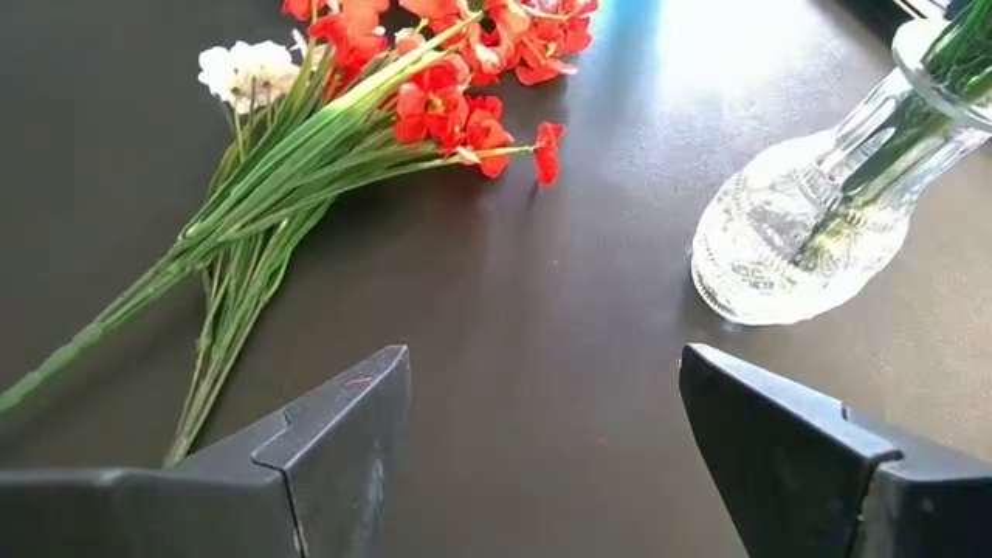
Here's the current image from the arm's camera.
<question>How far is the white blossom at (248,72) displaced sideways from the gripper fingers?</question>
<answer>Probably 13.1 centimetres left.</answer>
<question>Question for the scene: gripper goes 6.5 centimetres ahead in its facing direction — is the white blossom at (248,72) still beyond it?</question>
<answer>yes</answer>
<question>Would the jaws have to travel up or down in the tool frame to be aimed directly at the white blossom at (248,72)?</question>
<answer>Move up.</answer>
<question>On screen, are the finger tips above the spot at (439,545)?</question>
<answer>Yes.</answer>
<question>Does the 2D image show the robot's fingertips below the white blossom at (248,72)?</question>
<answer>Yes.</answer>
